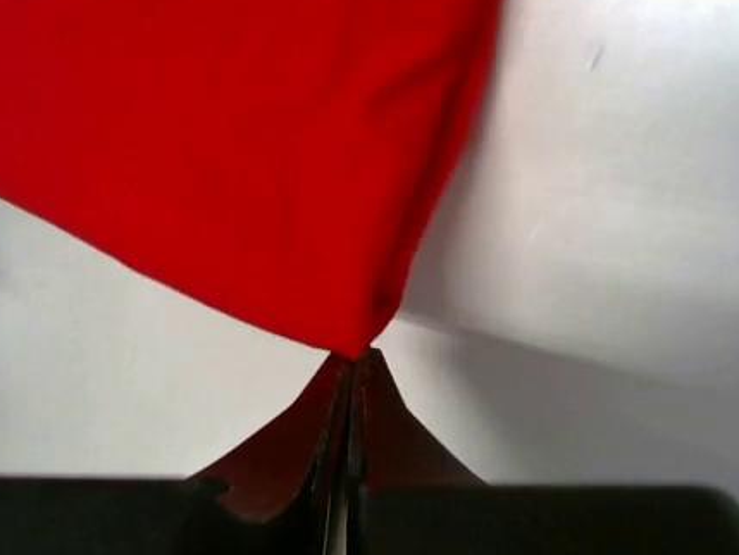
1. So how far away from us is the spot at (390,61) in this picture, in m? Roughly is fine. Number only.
0.16
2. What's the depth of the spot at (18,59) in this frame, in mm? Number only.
232
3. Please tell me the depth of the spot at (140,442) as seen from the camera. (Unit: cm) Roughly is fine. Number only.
28
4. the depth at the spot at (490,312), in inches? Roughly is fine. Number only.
6
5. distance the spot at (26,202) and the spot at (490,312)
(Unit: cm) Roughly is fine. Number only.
19
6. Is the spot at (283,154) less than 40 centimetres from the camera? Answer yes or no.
Yes
